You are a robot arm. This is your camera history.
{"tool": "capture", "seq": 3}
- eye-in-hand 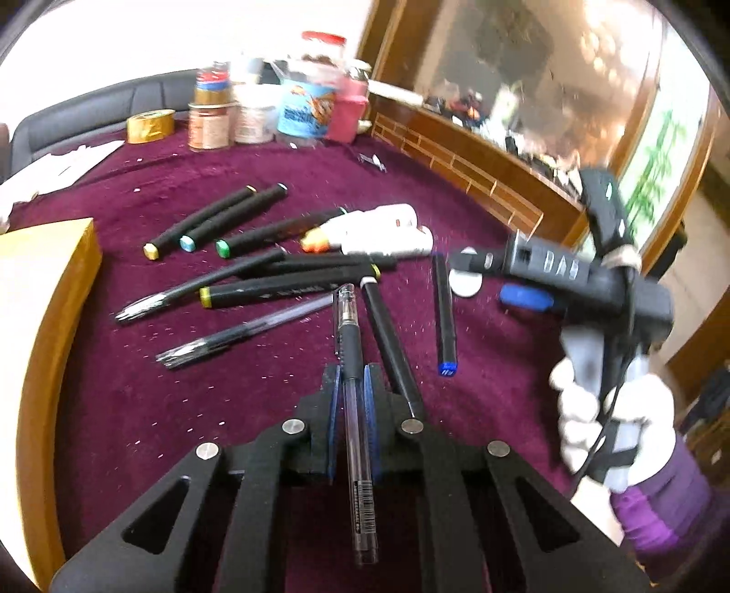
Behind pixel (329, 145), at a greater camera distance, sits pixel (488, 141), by 32 centimeters.
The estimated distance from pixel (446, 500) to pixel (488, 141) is 107 centimeters.
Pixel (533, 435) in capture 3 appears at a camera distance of 17 centimeters.
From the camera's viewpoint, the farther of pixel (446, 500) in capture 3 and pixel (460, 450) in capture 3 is pixel (460, 450) in capture 3.
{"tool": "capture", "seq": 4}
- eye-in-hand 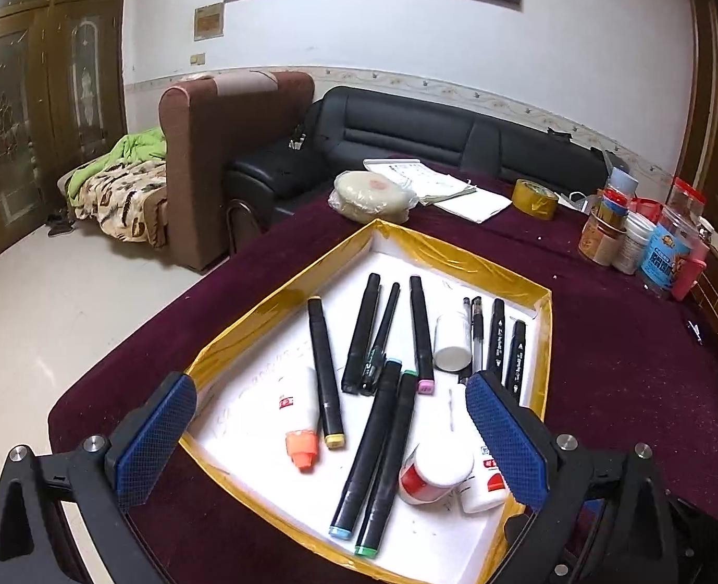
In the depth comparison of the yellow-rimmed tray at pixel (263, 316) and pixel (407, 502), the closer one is pixel (407, 502).
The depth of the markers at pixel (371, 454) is 19 centimeters.
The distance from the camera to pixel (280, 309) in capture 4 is 27 centimeters.
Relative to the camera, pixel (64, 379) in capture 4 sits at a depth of 84 centimeters.
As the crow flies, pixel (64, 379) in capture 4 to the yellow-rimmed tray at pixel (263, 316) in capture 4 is 128 centimeters.
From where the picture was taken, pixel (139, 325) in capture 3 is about 16 centimeters away.
